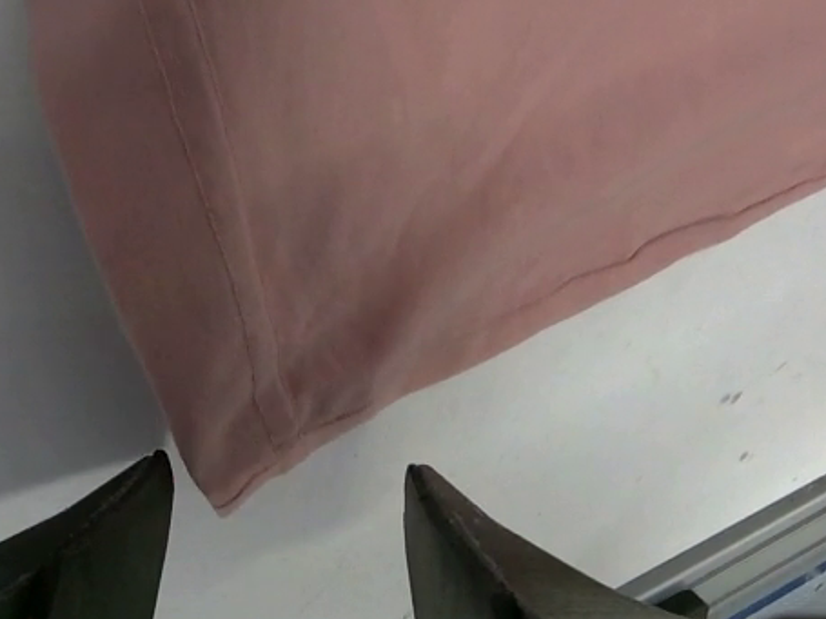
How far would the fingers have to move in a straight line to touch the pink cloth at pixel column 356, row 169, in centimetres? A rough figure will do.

6 cm

